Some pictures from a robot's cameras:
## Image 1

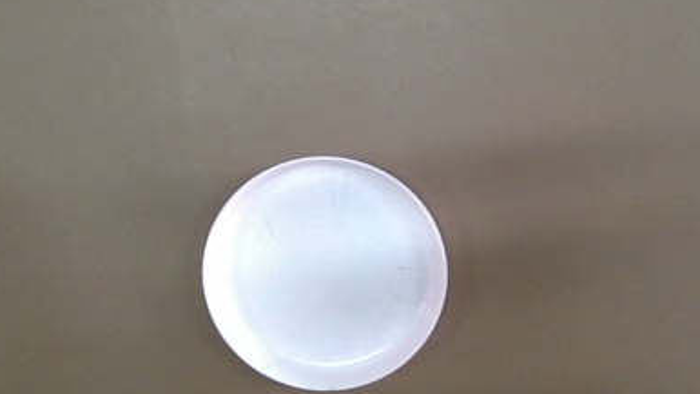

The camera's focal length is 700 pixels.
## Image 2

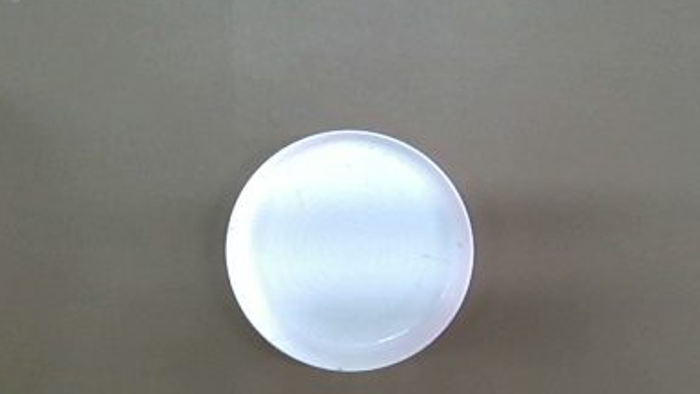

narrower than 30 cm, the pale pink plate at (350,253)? Yes.
